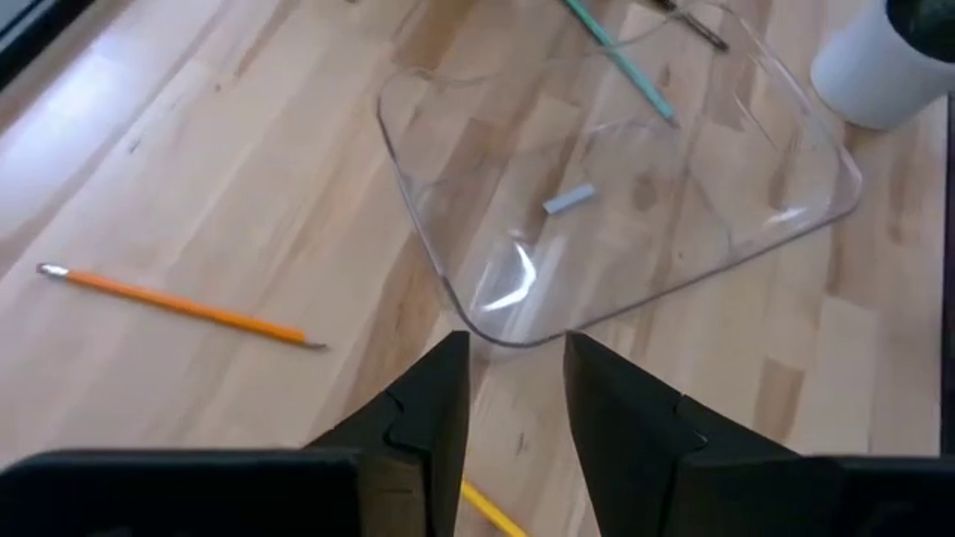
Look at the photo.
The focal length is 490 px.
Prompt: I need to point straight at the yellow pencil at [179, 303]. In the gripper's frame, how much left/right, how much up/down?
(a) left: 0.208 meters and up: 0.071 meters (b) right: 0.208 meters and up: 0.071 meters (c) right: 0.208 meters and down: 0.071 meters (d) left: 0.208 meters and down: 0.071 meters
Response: d

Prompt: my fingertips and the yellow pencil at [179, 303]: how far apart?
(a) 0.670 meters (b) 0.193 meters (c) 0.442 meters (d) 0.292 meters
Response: d

